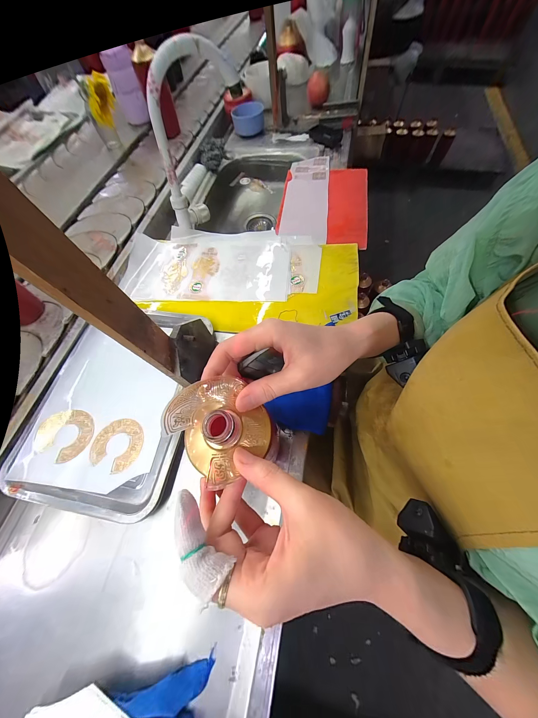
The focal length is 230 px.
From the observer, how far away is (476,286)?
0.23 meters

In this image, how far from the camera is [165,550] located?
311 mm

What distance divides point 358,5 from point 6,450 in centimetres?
225.5

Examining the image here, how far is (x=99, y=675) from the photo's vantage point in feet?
0.84

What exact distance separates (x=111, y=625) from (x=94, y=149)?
1180mm

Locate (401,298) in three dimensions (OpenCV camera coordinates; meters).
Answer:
(0.168, -0.077, 0.289)

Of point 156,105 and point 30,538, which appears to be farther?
point 156,105

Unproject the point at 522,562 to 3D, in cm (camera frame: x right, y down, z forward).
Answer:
(16.1, 12.9, 14.4)

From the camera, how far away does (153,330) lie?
0.27 m

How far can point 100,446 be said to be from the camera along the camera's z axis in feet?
1.23

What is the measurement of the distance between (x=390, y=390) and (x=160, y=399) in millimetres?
372

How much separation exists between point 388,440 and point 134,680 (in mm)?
386

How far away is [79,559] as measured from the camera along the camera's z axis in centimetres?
31.6

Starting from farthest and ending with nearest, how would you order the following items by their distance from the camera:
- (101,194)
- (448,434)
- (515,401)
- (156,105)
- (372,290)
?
(372,290) → (101,194) → (156,105) → (448,434) → (515,401)

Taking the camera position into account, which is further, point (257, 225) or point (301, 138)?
point (301, 138)

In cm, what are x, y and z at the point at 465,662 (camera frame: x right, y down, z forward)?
(13.6, 21.0, 15.7)

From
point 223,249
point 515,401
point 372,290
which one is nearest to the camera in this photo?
point 515,401

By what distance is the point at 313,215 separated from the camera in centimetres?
66.9

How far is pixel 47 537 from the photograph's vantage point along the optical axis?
1.103 feet

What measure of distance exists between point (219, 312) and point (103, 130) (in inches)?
29.01

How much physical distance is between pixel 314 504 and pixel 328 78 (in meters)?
1.69

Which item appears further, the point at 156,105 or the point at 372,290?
the point at 372,290

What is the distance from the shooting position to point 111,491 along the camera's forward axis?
0.34 m
